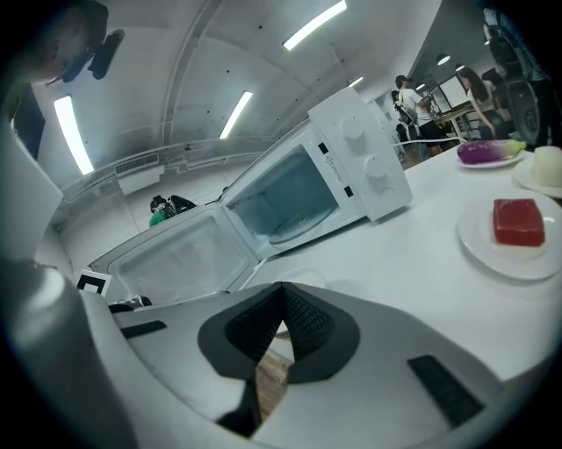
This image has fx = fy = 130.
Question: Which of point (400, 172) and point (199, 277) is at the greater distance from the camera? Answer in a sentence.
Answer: As for point (400, 172) and point (199, 277), the farther away is point (199, 277).

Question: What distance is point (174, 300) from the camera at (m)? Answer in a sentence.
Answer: The distance between the camera and point (174, 300) comes out to 0.198 m.

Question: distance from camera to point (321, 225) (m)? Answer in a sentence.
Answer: The z-distance from the camera to point (321, 225) is 0.300 m.

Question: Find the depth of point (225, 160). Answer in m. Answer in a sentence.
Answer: Point (225, 160) is at a depth of 3.479 m.

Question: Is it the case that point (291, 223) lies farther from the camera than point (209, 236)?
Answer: Yes.

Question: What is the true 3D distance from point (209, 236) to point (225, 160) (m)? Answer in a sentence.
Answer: From point (209, 236) to point (225, 160) it is 3.925 m.

